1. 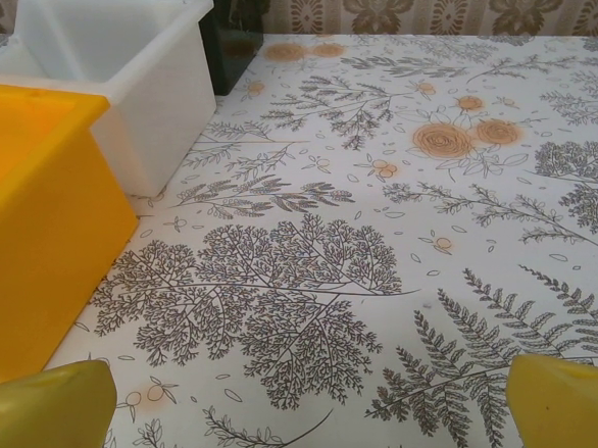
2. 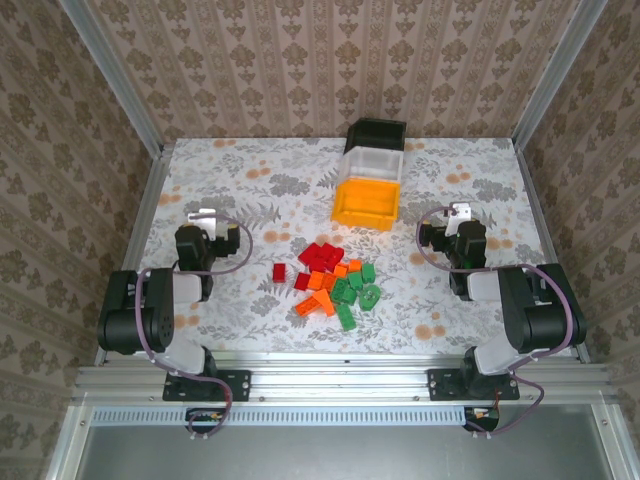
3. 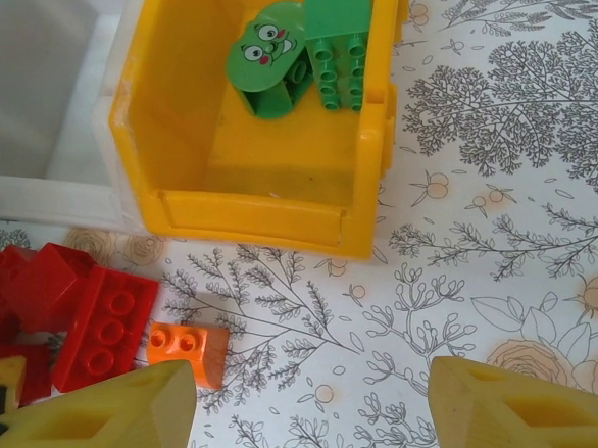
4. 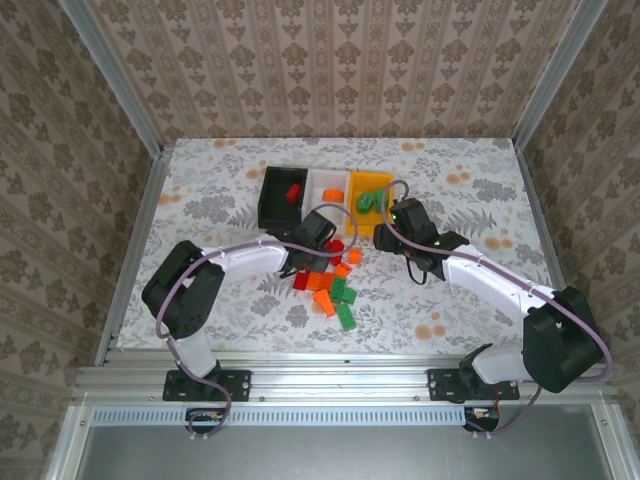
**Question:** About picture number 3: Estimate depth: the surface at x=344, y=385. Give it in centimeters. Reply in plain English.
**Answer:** About 20.2 centimetres from the camera.

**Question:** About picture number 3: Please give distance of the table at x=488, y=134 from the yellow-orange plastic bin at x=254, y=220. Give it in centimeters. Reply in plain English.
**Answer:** Looks like 13.8 centimetres.

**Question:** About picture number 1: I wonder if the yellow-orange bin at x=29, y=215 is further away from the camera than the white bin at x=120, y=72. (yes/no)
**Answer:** no

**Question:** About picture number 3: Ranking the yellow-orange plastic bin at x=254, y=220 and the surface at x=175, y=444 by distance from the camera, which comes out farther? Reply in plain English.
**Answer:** The yellow-orange plastic bin at x=254, y=220 is further away.

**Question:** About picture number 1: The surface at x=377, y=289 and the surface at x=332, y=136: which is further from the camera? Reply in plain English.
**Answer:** My answer is the surface at x=332, y=136.

